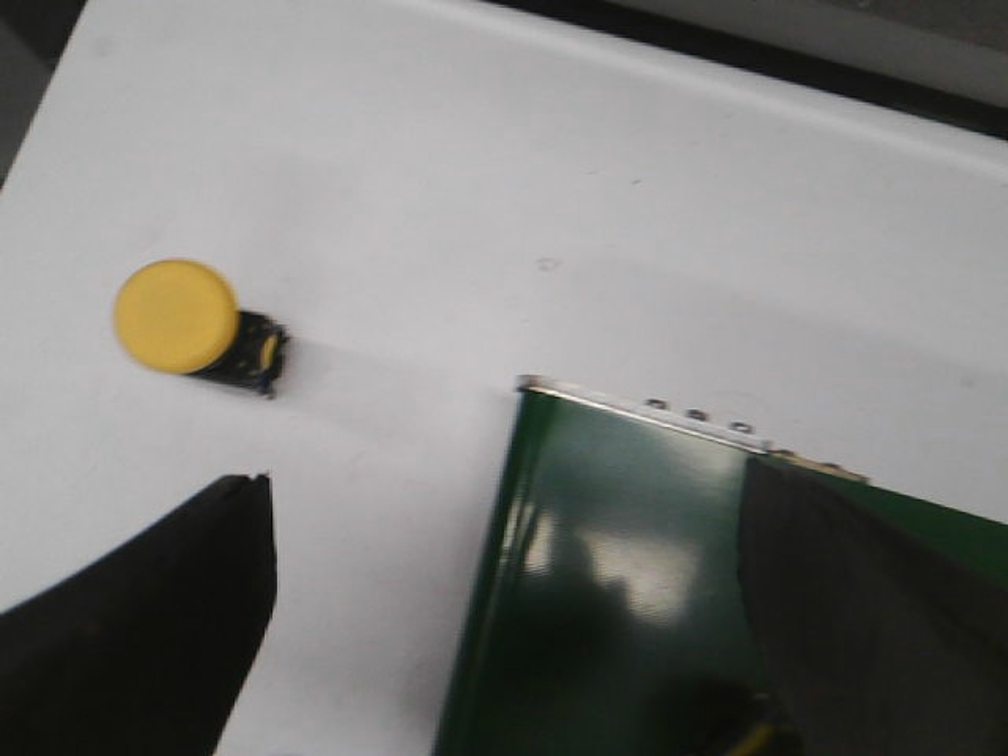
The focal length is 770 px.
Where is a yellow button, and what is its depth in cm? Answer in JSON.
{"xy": [177, 306], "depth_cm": 24.5}
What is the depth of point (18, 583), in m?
0.293
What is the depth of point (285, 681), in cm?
28.9
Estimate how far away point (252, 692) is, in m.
0.288
